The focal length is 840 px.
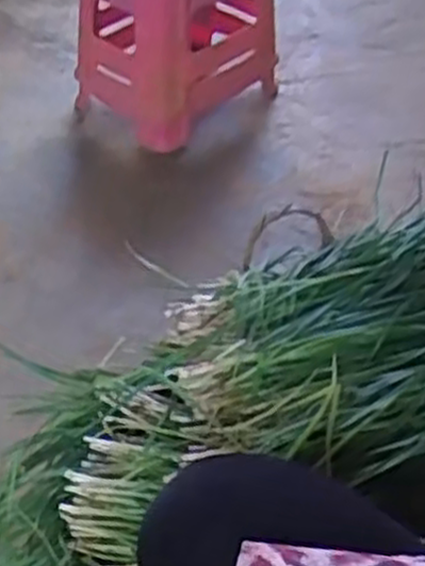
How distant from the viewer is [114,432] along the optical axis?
79.3 centimetres

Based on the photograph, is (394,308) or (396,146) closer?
(394,308)

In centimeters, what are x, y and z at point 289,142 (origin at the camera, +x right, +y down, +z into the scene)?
(15.9, -29.6, 182.4)

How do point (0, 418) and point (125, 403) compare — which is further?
point (0, 418)

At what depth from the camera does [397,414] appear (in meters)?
0.669

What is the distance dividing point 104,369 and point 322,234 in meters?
0.284

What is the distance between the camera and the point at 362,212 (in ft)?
5.254

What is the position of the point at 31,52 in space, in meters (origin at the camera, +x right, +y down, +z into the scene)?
(-0.447, -0.568, 2.072)

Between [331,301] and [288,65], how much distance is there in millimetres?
1330

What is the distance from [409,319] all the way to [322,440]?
0.167m

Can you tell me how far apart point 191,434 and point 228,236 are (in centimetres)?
89.2

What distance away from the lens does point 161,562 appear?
0.428 metres

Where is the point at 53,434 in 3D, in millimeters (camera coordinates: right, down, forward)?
(-154, 148, 798)

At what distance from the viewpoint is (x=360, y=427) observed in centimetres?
66.3

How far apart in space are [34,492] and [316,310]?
0.307m

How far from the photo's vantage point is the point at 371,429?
26.00 inches

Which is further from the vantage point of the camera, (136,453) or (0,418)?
(0,418)

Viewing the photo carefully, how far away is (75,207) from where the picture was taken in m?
1.565

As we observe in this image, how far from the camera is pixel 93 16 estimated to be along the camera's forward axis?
1729 mm

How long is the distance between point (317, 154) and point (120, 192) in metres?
0.435

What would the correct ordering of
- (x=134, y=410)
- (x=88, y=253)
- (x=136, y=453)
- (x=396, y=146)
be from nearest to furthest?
(x=136, y=453), (x=134, y=410), (x=88, y=253), (x=396, y=146)

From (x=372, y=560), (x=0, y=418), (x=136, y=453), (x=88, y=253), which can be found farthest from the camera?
(x=88, y=253)

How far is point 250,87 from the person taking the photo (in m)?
1.823
